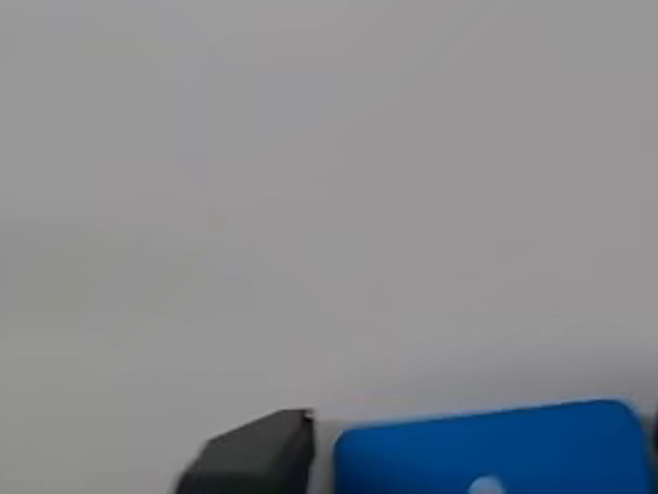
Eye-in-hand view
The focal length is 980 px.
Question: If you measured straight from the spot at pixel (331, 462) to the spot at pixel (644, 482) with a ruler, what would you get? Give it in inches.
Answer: 1.3 in

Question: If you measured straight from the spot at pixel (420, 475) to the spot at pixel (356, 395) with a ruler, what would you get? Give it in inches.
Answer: 0.8 in

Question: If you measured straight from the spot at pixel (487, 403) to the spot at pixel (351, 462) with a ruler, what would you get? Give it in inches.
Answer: 0.8 in

